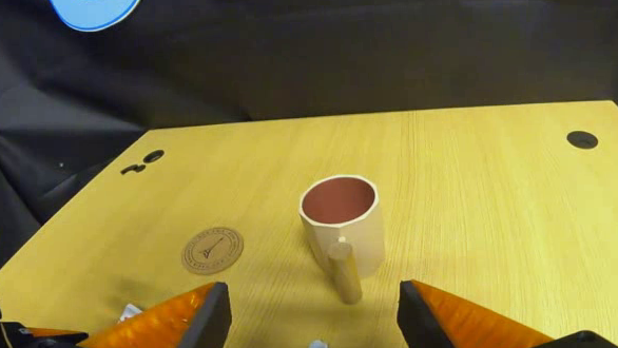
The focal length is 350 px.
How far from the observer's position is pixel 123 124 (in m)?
0.811

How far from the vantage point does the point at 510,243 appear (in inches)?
12.42

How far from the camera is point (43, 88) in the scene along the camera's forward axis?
0.697m

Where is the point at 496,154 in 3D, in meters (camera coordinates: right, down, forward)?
(0.272, -0.026, 0.442)

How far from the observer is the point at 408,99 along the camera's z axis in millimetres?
592

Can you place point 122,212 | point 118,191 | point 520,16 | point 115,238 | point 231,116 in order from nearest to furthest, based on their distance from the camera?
point 520,16 → point 115,238 → point 122,212 → point 118,191 → point 231,116

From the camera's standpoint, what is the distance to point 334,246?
0.266 m

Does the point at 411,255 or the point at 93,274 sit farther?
the point at 93,274

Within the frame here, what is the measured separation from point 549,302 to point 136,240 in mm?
546

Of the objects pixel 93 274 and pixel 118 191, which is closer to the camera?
pixel 93 274

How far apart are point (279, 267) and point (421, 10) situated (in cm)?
45.8

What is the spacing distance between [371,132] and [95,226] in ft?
1.770

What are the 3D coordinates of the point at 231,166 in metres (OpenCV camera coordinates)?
(-0.141, -0.015, 0.608)

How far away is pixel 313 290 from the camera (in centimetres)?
34.4

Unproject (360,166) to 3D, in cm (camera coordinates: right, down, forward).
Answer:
(7.8, -1.3, 51.2)

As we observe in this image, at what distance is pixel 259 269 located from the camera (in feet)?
1.270

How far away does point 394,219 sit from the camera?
40.0 cm

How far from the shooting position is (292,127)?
67.7cm

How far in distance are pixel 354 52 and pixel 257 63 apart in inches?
7.03

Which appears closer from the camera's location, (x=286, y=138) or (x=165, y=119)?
(x=286, y=138)

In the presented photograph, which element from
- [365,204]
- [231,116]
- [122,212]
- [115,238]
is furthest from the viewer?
[231,116]

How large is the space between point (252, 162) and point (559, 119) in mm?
548

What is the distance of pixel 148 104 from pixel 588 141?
888 millimetres
